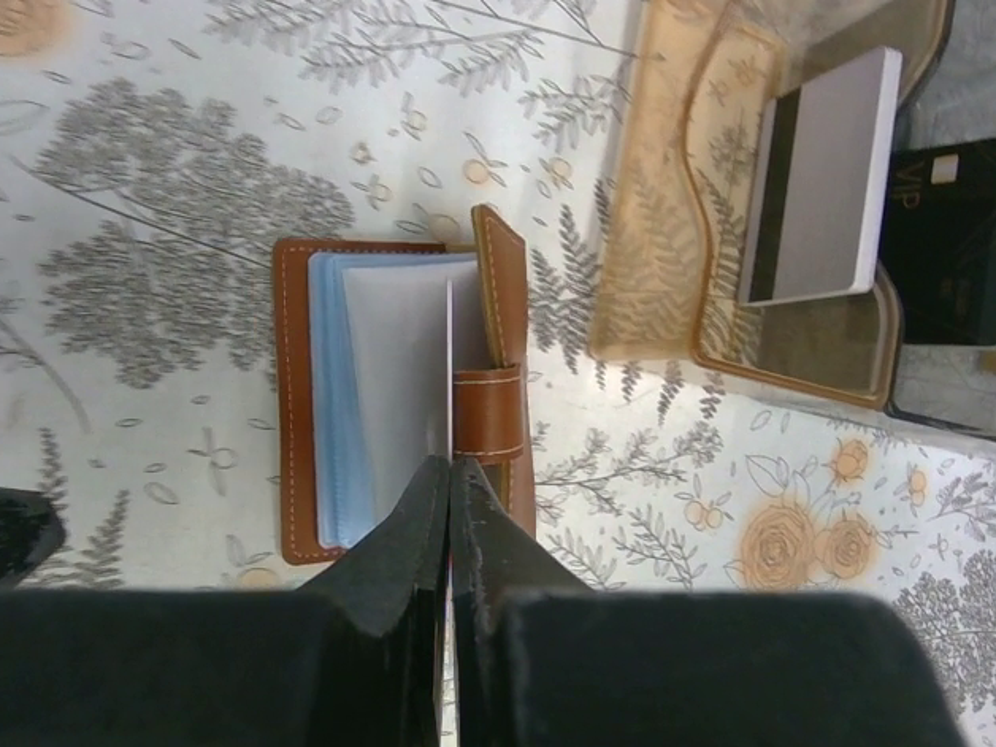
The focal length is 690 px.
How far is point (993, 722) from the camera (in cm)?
34.2
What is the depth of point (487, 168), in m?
0.24
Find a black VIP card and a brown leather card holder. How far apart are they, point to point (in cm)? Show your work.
Black VIP card: pixel (958, 186), depth ~ 27.9 cm
Brown leather card holder: pixel (490, 427), depth ~ 16.6 cm
Offset in the image plane ~ 21.9 cm
Depth offset = 27.9 - 16.6 = 11.3 cm
Total distance = sqrt(offset in the image plane**2 + depth offset**2) = sqrt(21.9**2 + 11.3**2) = 24.6 cm
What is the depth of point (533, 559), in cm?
8.9
